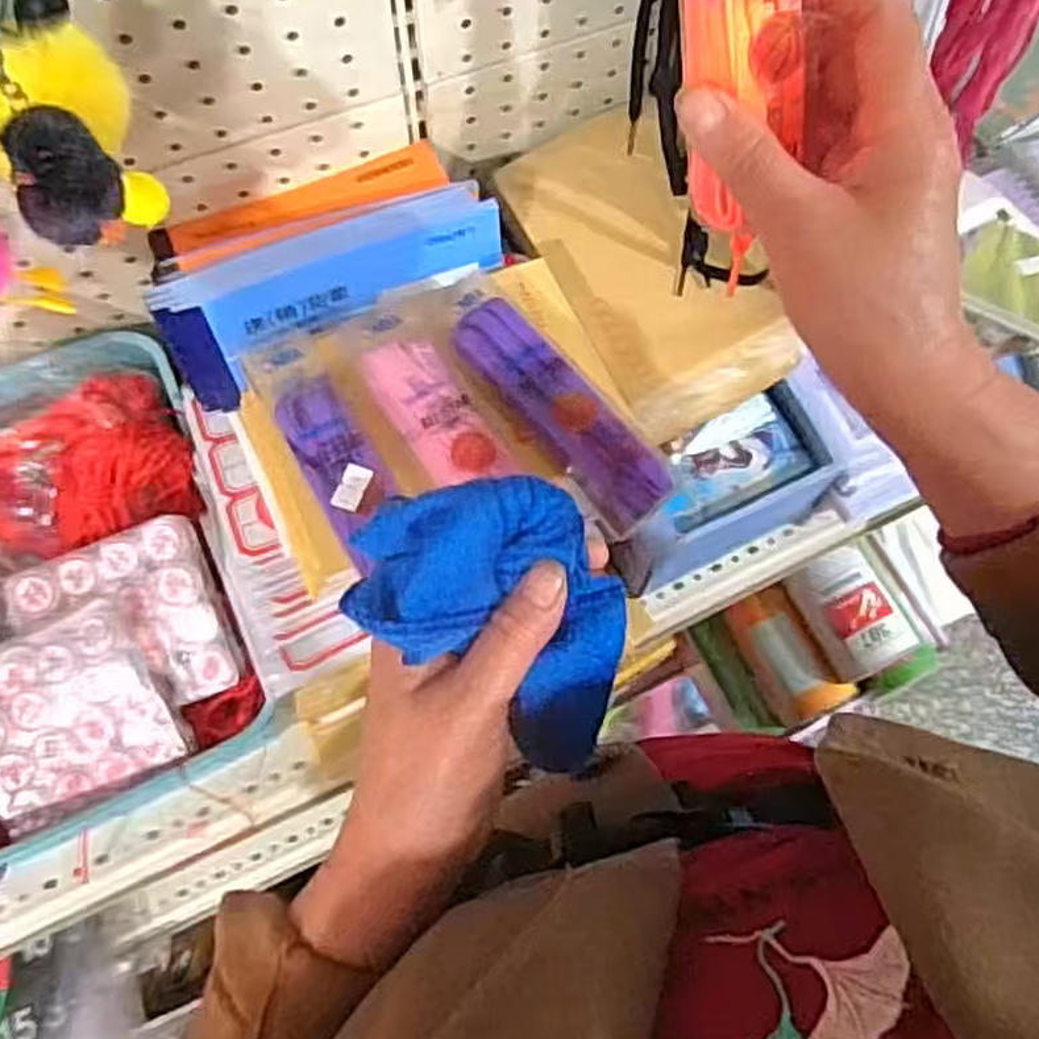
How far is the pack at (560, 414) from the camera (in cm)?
46.7
